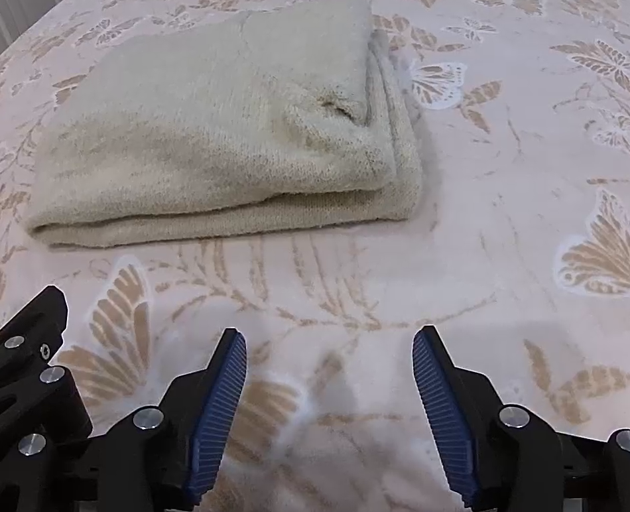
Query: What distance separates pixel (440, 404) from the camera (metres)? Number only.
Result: 0.092
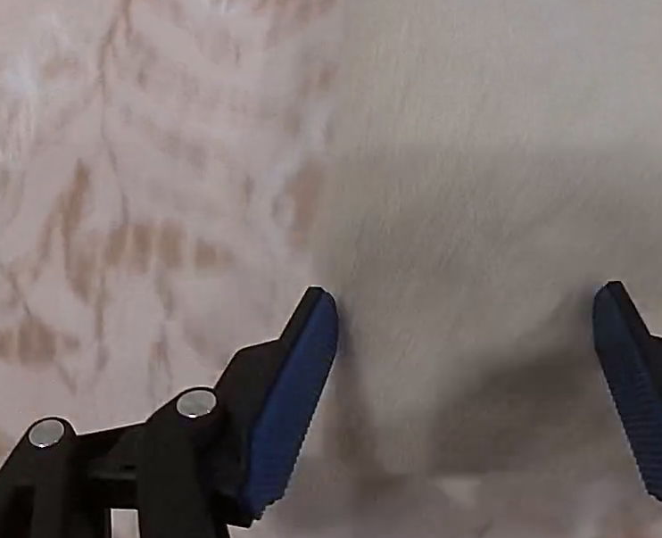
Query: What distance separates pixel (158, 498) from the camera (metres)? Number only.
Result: 0.067
